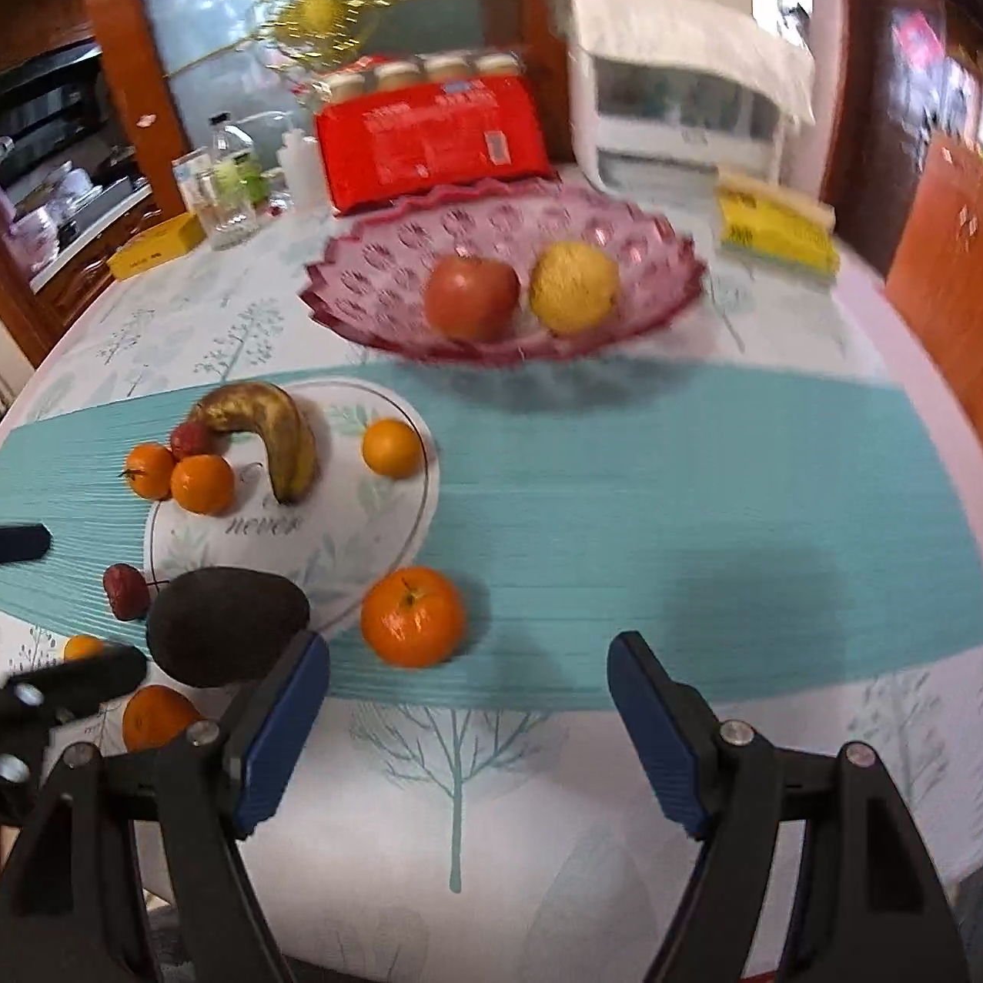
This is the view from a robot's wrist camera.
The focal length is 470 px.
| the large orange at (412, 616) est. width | 0.04 metres |
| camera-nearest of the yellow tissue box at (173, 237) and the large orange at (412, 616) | The large orange |
